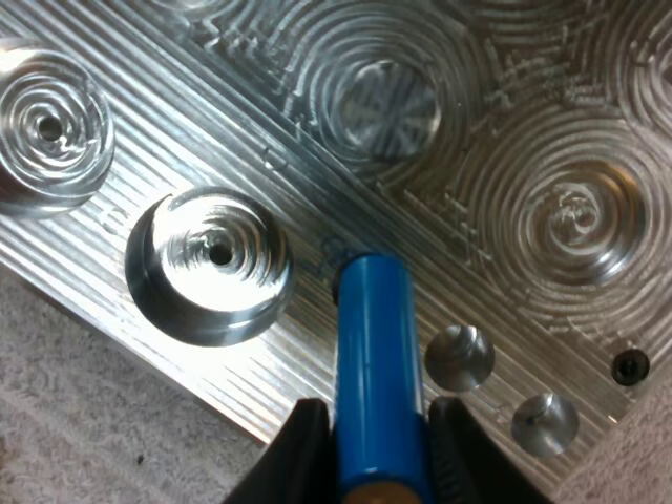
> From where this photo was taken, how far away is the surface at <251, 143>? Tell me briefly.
About 15.4 centimetres from the camera.
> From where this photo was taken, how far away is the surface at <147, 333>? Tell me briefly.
About 16.4 centimetres from the camera.
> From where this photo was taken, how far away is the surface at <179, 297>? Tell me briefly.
About 16.4 centimetres from the camera.
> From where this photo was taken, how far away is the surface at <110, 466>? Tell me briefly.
About 23.2 centimetres from the camera.
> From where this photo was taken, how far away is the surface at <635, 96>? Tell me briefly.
About 15.6 centimetres from the camera.
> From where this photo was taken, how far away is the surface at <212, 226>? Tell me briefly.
About 16.1 centimetres from the camera.
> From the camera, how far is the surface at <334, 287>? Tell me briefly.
The surface at <334, 287> sits about 16.4 centimetres away.
